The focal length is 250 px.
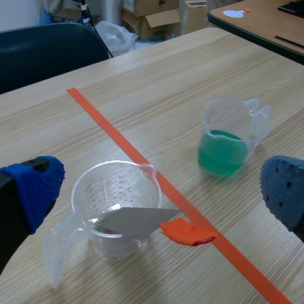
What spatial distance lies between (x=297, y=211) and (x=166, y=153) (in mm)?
330

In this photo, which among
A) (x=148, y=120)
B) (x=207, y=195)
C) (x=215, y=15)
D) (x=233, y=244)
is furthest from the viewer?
(x=215, y=15)

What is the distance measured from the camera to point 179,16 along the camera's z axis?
2.375 meters

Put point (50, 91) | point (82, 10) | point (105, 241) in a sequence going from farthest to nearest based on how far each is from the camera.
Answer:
point (82, 10) > point (50, 91) > point (105, 241)

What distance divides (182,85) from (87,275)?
0.428 meters

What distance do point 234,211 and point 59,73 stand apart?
1.603ft

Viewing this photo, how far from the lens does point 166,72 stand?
1.947 feet

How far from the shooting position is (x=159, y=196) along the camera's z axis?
260 mm

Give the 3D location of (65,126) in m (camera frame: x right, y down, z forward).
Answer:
(-0.158, -0.046, 0.446)

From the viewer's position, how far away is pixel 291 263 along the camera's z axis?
1.004 ft

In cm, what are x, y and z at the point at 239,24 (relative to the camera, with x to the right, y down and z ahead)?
(28.8, -42.3, 83.2)

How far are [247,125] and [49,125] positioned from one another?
34.0cm

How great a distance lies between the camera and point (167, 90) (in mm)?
544

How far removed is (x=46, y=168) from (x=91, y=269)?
0.753 feet

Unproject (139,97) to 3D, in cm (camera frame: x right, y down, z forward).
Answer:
(-2.7, -11.2, 51.9)

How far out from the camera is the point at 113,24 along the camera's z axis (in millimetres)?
2238

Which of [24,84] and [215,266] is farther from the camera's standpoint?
[24,84]

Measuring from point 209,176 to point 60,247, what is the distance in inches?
9.53

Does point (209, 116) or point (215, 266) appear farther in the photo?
point (209, 116)

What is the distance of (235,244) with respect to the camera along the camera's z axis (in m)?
0.318

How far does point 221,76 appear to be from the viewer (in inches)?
23.53

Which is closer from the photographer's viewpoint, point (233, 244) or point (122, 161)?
point (122, 161)

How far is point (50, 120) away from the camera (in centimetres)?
45.4
